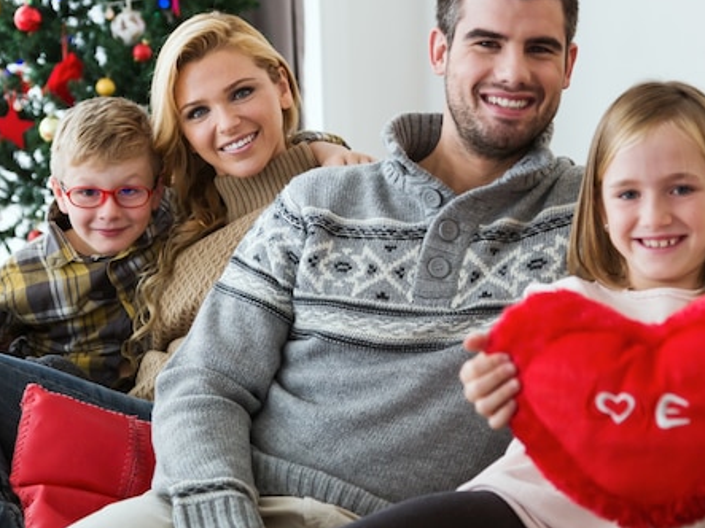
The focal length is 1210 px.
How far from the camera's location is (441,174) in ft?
6.73

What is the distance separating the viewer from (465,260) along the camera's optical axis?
184 centimetres

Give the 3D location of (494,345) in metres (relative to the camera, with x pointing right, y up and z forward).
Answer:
(0.16, -0.09, 1.39)

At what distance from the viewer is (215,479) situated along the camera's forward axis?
1713 mm

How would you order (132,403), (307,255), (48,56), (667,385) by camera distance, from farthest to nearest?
(48,56), (132,403), (307,255), (667,385)

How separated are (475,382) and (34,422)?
101 centimetres

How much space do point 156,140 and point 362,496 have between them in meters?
1.04

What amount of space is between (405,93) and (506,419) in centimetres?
381

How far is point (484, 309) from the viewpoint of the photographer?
71.2 inches

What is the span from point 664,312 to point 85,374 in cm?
132

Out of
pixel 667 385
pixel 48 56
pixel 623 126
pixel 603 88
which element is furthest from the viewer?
pixel 603 88

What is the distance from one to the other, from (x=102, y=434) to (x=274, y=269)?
461 millimetres

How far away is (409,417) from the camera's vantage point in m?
1.77

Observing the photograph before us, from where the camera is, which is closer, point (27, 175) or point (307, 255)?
point (307, 255)

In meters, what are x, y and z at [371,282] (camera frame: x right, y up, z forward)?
(0.03, -0.03, 1.87)

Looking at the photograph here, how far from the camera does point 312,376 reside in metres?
1.87

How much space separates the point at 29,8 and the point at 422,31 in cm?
212

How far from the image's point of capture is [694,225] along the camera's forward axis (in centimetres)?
155

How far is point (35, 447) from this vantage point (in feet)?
6.88

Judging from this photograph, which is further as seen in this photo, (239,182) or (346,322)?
(239,182)

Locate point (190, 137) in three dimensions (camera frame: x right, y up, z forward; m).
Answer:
(-0.33, 0.26, 2.49)

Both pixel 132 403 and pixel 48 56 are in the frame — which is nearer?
pixel 132 403

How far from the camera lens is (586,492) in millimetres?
1355
